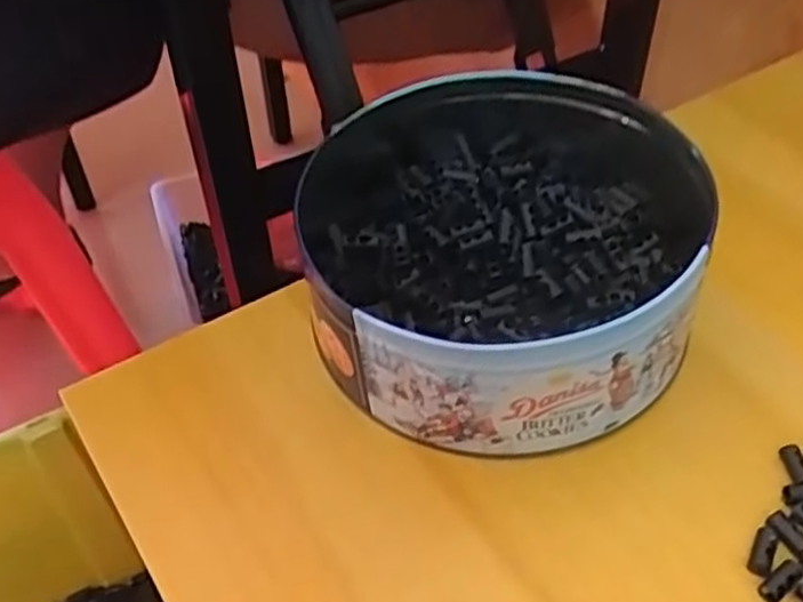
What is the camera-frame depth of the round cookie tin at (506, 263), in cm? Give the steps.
Opposite edges: (294, 224), (717, 224)
Physical size across the line of sight: about 20.8 cm
Apparent size = 717 - 294 = 423 px
Focal length: about 820 px
Depth = focal length * physical size / apparent size = 820 * 20.8 / 423 = 40.3 cm
